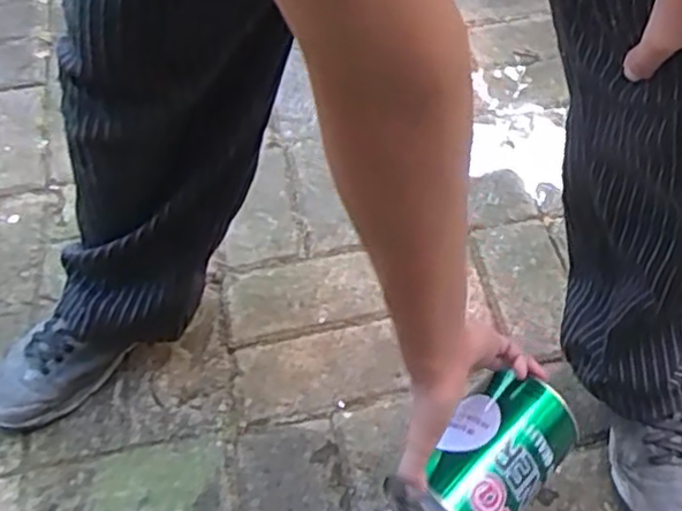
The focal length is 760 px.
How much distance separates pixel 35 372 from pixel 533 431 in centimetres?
54.5

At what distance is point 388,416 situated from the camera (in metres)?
0.845

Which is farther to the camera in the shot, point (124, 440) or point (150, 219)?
point (124, 440)

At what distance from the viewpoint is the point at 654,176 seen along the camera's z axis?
0.537 meters

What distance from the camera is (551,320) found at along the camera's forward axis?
0.905 m

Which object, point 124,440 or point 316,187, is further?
point 316,187

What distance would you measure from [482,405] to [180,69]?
1.172ft

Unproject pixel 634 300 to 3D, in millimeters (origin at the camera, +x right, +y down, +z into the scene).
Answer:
(264, 41, 654)

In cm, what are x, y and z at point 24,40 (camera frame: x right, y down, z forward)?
(-50.0, -34.6, 130.1)

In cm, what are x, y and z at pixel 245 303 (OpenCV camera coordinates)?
(-11.2, 5.8, 95.2)

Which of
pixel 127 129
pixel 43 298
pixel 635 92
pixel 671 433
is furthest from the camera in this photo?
pixel 43 298

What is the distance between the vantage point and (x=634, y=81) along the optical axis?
489mm

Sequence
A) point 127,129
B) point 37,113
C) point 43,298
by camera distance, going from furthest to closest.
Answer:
point 37,113 > point 43,298 > point 127,129

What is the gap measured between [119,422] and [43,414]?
0.252 ft

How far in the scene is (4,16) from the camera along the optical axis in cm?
134.8

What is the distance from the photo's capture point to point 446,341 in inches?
19.64

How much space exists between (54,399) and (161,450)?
0.128 metres

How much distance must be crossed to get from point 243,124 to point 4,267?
49.7cm

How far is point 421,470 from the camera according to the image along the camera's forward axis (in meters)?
0.548

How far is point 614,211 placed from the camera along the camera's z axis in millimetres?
624

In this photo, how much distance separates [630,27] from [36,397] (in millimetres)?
702

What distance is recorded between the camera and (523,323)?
0.900m

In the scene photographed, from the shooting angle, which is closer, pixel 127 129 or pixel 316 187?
pixel 127 129
